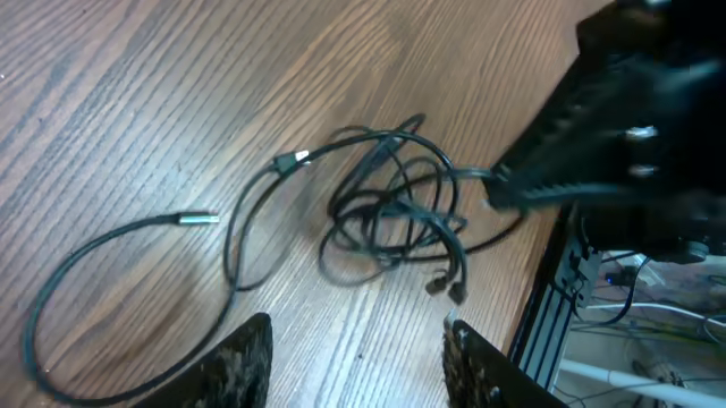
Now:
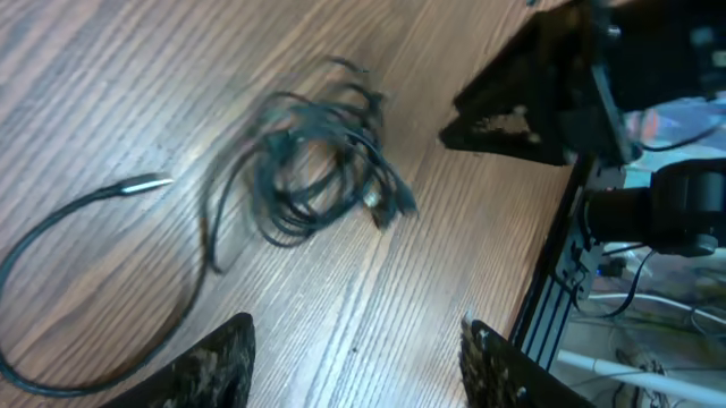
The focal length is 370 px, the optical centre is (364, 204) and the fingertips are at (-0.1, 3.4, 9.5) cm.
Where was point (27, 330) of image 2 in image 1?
[64, 336]
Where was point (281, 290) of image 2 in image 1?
[290, 300]
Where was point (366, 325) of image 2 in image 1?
[371, 332]
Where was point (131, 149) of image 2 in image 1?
[154, 171]
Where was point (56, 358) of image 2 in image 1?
[89, 362]
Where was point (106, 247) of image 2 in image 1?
[132, 261]
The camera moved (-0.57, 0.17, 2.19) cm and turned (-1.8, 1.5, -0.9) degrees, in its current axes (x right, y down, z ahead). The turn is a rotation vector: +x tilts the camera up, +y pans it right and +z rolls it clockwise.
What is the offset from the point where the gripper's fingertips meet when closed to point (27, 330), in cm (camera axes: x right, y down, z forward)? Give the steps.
Same point in image 1: (64, 336)
Lens distortion: small
Without the rotation = (64, 336) rotated by (1.8, -1.5, 0.9) degrees = (49, 321)
Disparity in x = 49 - 27 = 22 px
Pixels from centre = 49 - 364 = -315 px
Depth = (focal length * move right - pixels from centre * move ahead) / disparity = (370 * (-0.57) - (-315) * 2.19) / 22 = (-210.9 - (-689.85)) / 22 = 478.95 / 22 = 21.8 cm
Right of the camera ~ -20.1 cm
Down from the camera ~ 7.5 cm
From the fingertips = (right, down, depth) - fingertips = (-20.1, 7.5, 21.8) - (-0.1, 3.4, 9.5) = (-20.0, 4.1, 12.3) cm
Is that point where the fingertips would close? no
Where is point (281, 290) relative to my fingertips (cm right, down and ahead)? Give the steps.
Same point in image 1: (290, 300)
Lens distortion: small
Without the rotation = (290, 300) rotated by (1.8, -1.5, 0.9) degrees = (279, 287)
Disparity in y = 287 - 290 = -3 px, too small to triangulate
Estimated depth ~ 28.9 cm
Right of the camera = (x - centre x) * depth / focal length = (281 - 364) * 28.9 / 370 = -6.5 cm
Down from the camera = (y - centre y) * depth / focal length = (290 - 204) * 28.9 / 370 = 6.7 cm
From the fingertips = (right, down, depth) - fingertips = (-6.5, 6.7, 28.9) - (-0.1, 3.4, 9.5) = (-6.4, 3.3, 19.4) cm
Is that point where the fingertips would close? no
